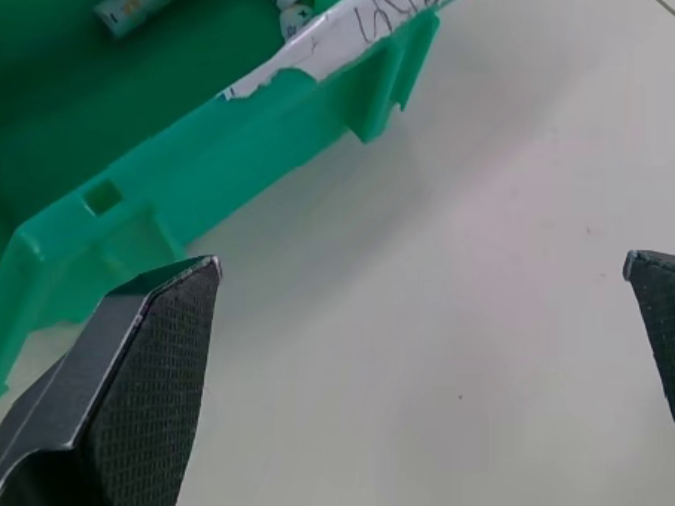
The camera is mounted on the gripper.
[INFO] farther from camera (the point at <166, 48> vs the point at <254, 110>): point at <166, 48>
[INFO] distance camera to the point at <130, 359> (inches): 2.6
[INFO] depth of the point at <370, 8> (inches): 6.0
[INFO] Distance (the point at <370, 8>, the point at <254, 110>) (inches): 1.7
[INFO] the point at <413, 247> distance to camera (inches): 8.0
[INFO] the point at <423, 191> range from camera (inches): 8.3
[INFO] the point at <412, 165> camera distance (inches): 8.4
